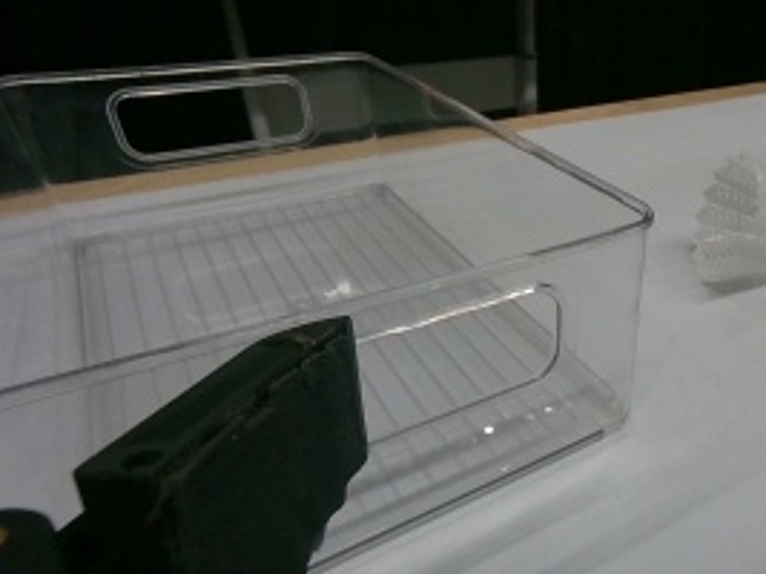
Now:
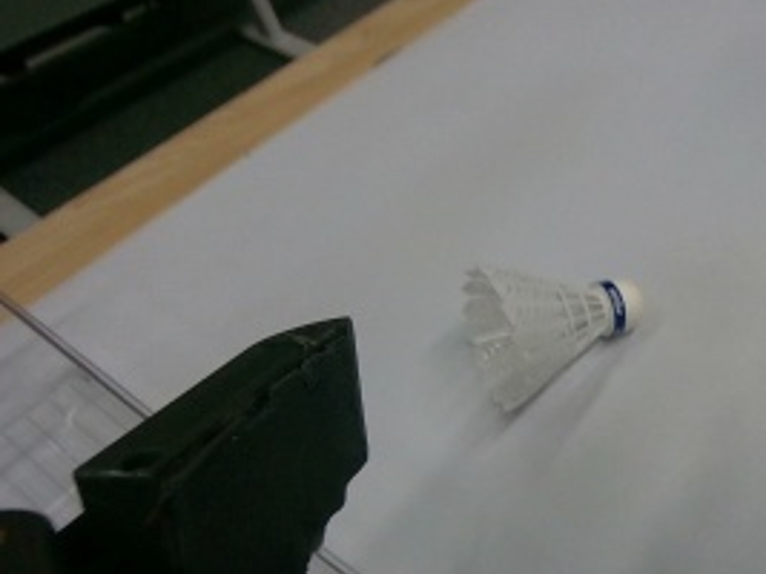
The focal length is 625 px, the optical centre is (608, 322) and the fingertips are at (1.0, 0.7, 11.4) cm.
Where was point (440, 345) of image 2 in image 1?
[666, 243]
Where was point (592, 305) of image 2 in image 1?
out of view
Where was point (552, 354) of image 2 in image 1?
out of view
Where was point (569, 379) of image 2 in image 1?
out of view
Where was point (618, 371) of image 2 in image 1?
out of view
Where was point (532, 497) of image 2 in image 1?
[722, 344]
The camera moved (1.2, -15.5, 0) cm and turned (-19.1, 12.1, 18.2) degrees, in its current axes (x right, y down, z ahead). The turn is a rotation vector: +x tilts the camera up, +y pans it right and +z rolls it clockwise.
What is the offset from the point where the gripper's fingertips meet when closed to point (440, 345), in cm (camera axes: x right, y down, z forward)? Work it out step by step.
Match in image 1: (666, 243)
Lens distortion: small
Without the rotation = (666, 243) rotated by (19.1, -12.1, -18.2) degrees = (467, 20)
Shift in y = 20 - 345 = -325 px
Pixels from centre = 20 - 322 = -302 px
Depth = (focal length × move down - pixels from centre × move ahead) / shift = (625 × (-15.5) - (-302) × 0) / (-325) = (-9687.5 - 0) / (-325) = -9687.5 / (-325) = 29.8 cm
Right of the camera = (x - centre x) × depth / focal length = (440 - 608) × 29.8 / 625 = -8.0 cm
Down from the camera = (y - centre y) × depth / focal length = (345 - 322) × 29.8 / 625 = 1.1 cm
Offset = (right, down, depth) - fingertips = (-8.0, 1.1, 29.8) - (1.0, 0.7, 11.4) = (-9.0, 0.4, 18.4) cm
If I closed now, would that point be between the fingertips? no
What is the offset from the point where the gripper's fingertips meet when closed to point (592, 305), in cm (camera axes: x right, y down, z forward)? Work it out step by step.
Match in image 1: out of view, so can't triangulate
Estimated depth ≈ 27.7 cm
Right of the camera = (x - centre x) × depth / focal length = (592 - 608) × 27.7 / 625 = -0.7 cm
Down from the camera = (y - centre y) × depth / focal length = (305 - 322) × 27.7 / 625 = -0.8 cm
Offset = (right, down, depth) - fingertips = (-0.7, -0.8, 27.7) - (1.0, 0.7, 11.4) = (-1.7, -1.5, 16.3) cm
If I closed now, would that point be between the fingertips? no
